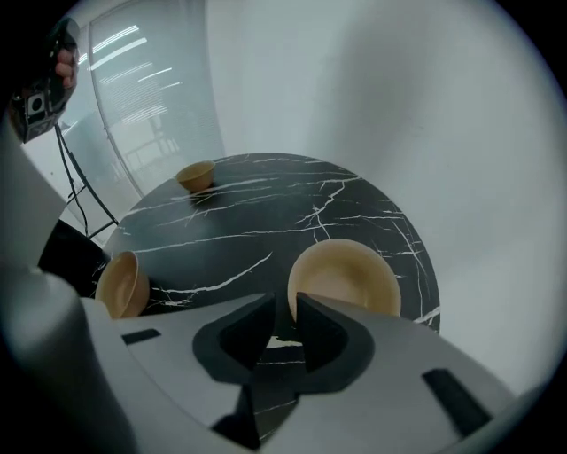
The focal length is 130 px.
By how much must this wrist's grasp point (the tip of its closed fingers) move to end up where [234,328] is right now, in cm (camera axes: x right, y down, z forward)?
(-2.0, 0.1, -4.8)

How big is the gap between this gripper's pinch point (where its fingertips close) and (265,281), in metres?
0.069

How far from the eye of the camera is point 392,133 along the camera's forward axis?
0.800ft

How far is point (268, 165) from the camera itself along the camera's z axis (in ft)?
1.367

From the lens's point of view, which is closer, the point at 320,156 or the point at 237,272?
the point at 237,272

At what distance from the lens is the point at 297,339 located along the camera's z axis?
0.122 metres

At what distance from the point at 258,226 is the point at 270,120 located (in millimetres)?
854

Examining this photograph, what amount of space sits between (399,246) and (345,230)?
0.108 meters

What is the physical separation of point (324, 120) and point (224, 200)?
46.2cm

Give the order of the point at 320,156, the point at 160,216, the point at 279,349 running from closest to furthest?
1. the point at 279,349
2. the point at 160,216
3. the point at 320,156

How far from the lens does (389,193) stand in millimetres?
324

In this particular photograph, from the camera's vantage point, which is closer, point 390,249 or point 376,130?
point 390,249

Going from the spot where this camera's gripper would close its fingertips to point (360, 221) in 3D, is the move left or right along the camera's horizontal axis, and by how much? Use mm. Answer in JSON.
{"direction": "right", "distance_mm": 155}

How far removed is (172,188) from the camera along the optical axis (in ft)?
1.153

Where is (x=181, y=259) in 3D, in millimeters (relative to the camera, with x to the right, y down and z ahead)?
(-174, 55, 188)

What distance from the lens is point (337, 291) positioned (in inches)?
5.68

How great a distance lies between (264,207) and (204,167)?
0.848 feet

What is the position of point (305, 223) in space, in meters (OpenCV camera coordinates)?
(0.036, -0.006, 0.241)

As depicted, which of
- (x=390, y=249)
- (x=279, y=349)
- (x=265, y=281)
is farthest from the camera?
(x=390, y=249)

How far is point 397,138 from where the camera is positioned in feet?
0.790

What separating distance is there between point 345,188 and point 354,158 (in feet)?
0.497

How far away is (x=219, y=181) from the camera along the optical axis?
355 mm

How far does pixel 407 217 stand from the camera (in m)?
0.293

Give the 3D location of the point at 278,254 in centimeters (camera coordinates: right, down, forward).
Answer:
(-1.0, 4.1, 19.8)

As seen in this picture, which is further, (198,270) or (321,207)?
(321,207)

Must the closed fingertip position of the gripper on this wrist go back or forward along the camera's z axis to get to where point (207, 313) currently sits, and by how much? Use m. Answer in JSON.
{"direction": "back", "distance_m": 0.047}

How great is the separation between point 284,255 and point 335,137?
458mm
